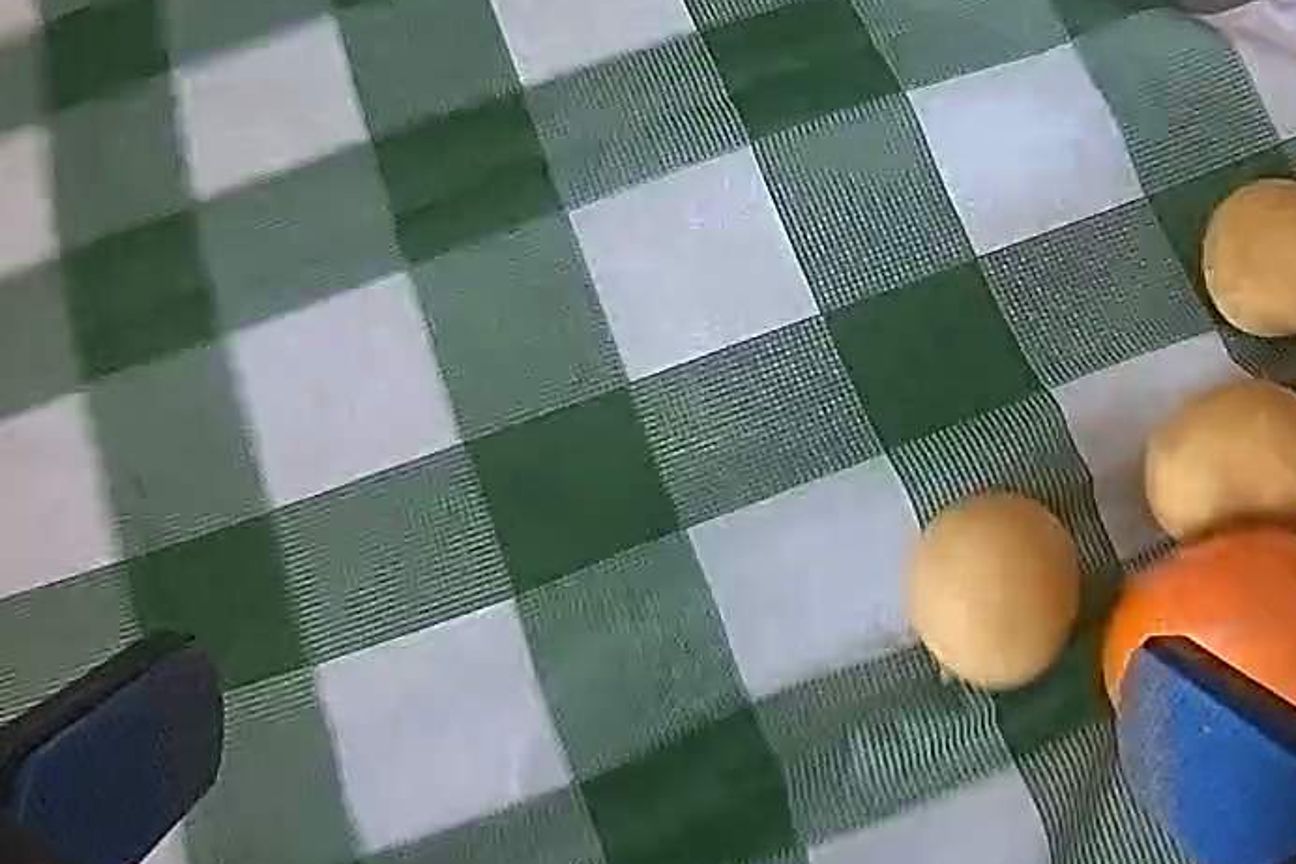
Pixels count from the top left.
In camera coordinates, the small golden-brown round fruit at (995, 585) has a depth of 0.19 metres.
